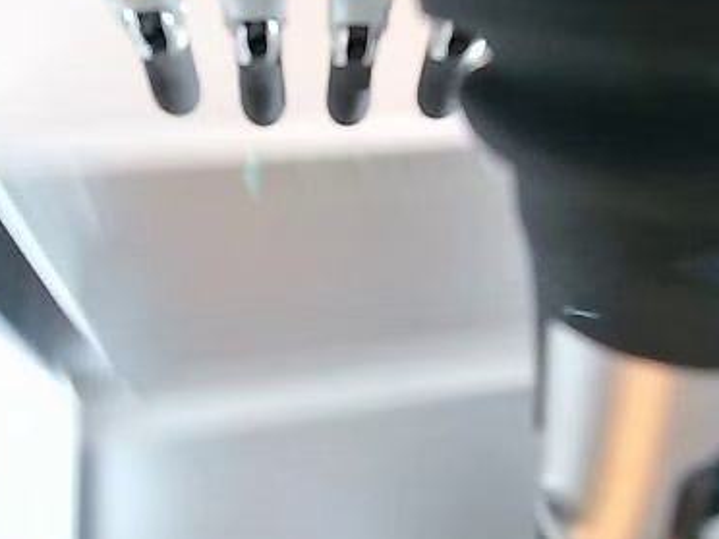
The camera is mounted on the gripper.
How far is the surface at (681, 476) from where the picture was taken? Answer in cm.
Around 10.3 cm.

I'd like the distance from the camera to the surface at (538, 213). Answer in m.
Around 0.080 m.

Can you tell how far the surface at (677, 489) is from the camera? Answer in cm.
Around 10.6 cm.

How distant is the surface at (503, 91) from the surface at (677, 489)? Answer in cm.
Around 7.7 cm.

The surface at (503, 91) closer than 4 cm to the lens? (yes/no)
No.

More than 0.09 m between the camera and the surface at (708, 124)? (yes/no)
No.

